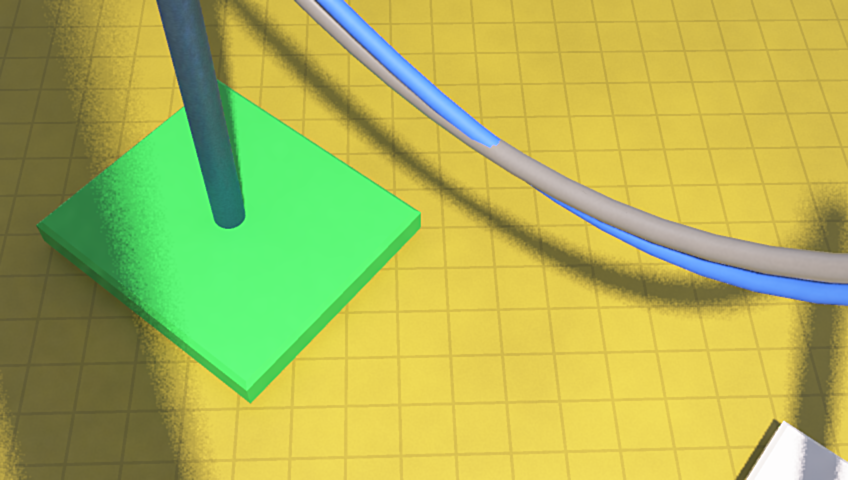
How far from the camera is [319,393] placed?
37.1 cm

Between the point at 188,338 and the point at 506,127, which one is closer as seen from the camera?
the point at 188,338

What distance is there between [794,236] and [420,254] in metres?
0.15

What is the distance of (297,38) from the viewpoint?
1.548ft

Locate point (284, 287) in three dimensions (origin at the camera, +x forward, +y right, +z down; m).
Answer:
(0.378, -0.052, 0.018)

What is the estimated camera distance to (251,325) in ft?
1.21

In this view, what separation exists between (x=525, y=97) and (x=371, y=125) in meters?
0.07

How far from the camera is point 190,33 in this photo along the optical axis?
30.7 centimetres

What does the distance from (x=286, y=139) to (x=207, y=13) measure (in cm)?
10.1

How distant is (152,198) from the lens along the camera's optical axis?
40.0 centimetres

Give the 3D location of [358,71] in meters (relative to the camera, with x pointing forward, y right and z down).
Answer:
(0.461, -0.030, -0.077)

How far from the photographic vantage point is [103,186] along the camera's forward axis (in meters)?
0.40

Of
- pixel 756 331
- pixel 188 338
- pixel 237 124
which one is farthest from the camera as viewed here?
pixel 237 124

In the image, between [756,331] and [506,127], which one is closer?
[756,331]

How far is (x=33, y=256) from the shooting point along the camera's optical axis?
401 mm

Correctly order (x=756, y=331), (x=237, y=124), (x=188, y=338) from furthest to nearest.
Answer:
(x=237, y=124) → (x=756, y=331) → (x=188, y=338)

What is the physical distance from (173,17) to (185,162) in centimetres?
11.8

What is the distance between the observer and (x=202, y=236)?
1.281ft

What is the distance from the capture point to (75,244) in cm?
38.7

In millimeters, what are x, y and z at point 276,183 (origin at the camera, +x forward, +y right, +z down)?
(406, -59, -23)

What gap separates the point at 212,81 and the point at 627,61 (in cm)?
21.8

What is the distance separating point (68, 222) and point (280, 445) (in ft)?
0.41
